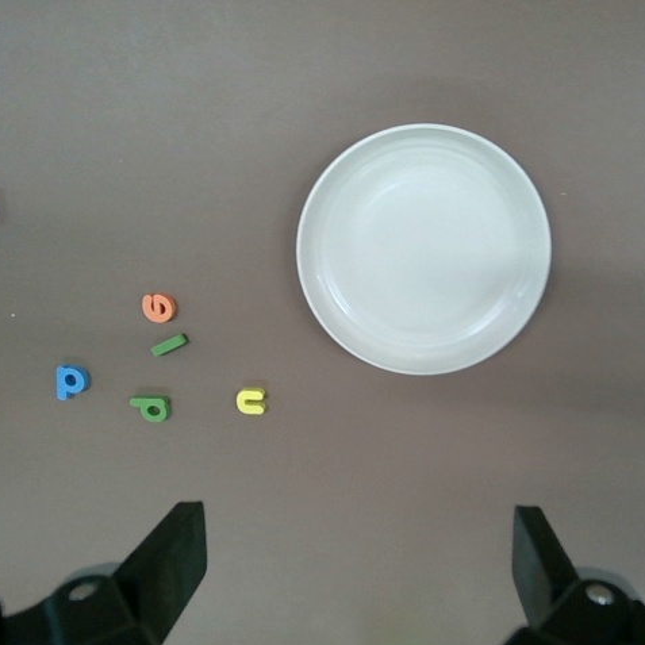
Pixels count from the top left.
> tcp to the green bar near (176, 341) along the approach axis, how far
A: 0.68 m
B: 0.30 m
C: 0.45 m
B
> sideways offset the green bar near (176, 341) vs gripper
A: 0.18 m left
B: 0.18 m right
A
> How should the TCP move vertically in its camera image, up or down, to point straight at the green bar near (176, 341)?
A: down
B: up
B
